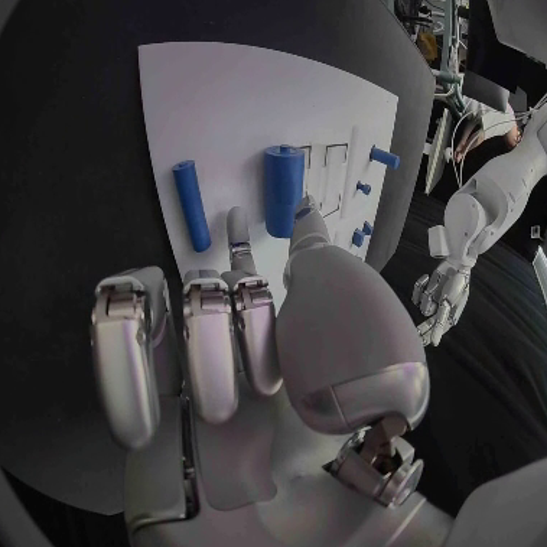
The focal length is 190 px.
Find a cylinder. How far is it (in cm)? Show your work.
Position in the image: (184, 172)
Edge pixels: (182, 163), (201, 250)
Size in the image = sqrt((201 - 182)**2 + (250 - 163)**2) = 89 px
Real size ~ 5.1 cm
Depth = focal length * real size / size in the image = 190 * 5.1 / 89 = 10.9 cm
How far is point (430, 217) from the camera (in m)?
1.764
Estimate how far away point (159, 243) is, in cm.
12.1
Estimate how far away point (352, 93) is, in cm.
20.1
